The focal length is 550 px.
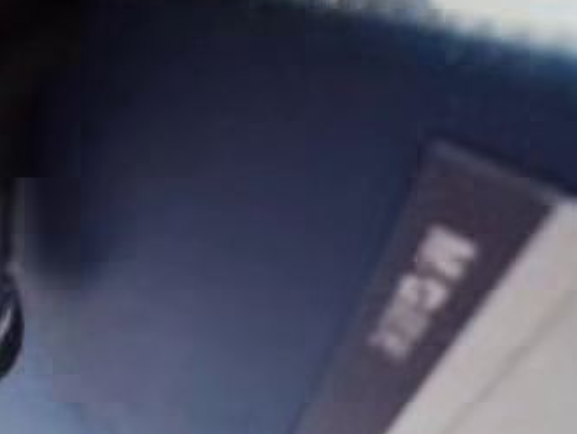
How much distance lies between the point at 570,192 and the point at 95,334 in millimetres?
67

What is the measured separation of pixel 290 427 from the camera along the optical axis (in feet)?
0.240

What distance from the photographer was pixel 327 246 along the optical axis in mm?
57

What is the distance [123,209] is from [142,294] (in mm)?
13

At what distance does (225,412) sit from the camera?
78 mm

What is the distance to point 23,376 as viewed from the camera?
10.2 centimetres

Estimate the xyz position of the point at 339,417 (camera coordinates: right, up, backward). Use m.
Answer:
(0.005, -0.023, -0.069)

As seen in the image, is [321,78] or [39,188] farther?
[39,188]

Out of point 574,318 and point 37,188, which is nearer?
point 574,318

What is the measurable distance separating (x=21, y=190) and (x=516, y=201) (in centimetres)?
6.4

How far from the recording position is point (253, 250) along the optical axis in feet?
0.204

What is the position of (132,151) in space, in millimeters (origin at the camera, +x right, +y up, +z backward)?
(-19, 8, -65)

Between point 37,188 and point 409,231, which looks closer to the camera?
point 409,231

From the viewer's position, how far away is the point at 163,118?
0.192 feet

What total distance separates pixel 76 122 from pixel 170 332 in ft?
0.103

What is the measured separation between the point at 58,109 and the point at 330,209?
0.122 feet

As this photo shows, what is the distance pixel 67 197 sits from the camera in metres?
0.074

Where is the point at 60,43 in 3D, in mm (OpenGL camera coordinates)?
(-25, 19, -56)

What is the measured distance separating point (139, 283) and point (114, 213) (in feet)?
0.036

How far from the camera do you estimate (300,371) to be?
6.7 cm

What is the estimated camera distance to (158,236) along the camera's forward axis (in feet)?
0.228
